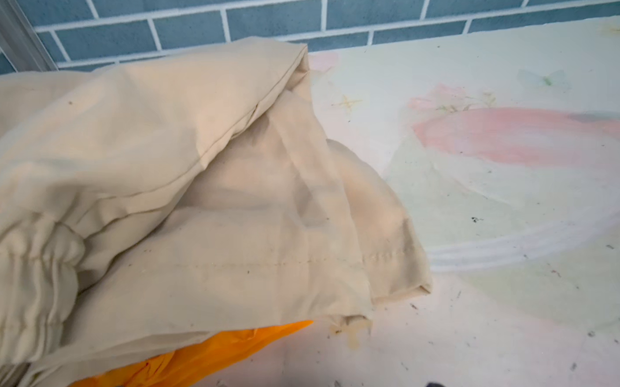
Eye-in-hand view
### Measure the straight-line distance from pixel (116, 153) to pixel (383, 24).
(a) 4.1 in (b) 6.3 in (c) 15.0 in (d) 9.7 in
c

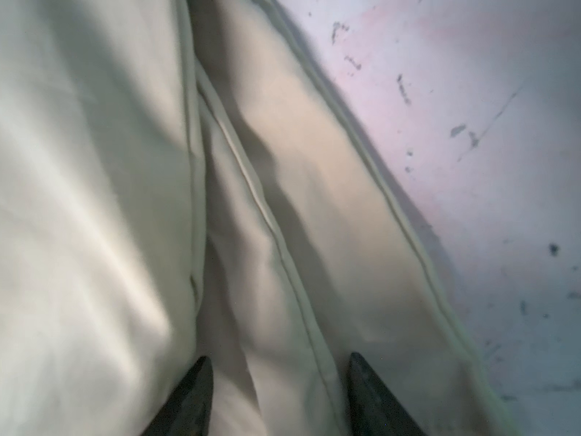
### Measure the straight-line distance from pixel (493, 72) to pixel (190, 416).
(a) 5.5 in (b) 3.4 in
a

